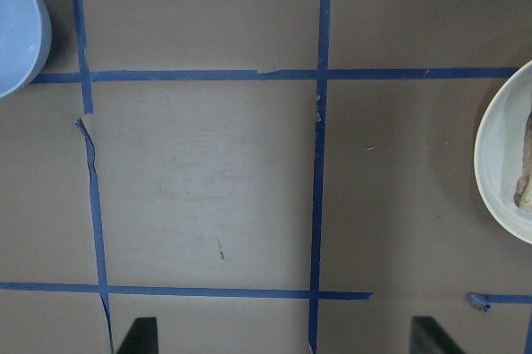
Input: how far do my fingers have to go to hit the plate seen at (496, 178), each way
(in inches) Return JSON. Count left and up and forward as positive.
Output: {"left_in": -9.2, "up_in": 1.1, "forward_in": 10.2}
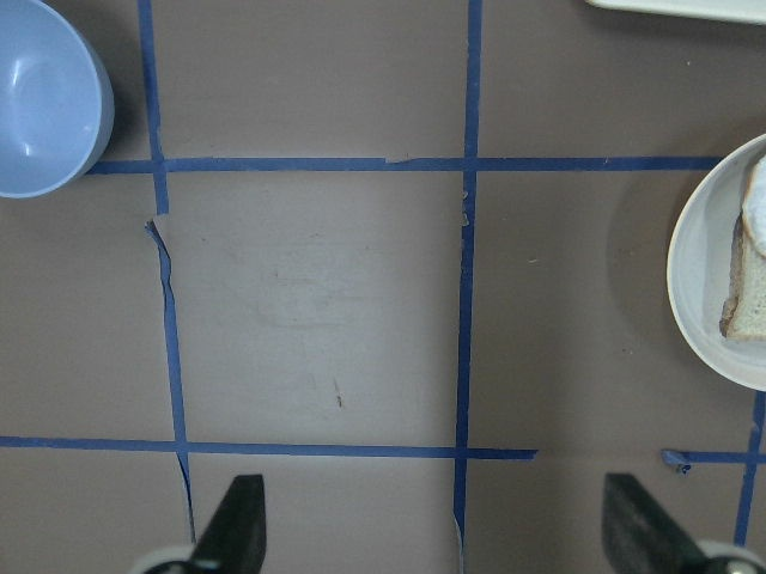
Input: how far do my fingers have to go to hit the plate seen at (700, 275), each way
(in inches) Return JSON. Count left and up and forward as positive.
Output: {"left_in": -8.9, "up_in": 1.5, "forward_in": 10.6}
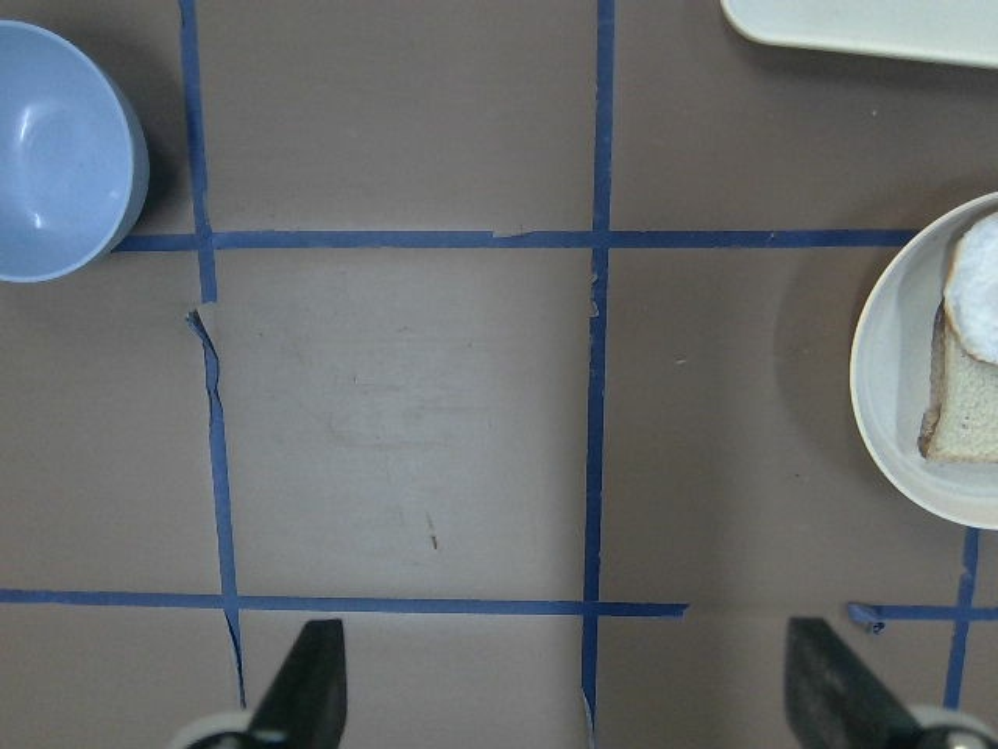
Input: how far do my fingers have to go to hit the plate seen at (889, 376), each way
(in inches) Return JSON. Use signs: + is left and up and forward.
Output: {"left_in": -8.5, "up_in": 1.0, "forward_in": 11.0}
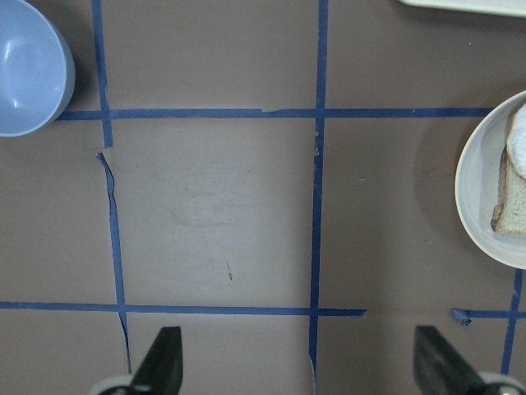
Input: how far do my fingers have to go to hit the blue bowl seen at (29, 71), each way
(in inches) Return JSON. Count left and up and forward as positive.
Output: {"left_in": 10.7, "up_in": 6.6, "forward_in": 10.7}
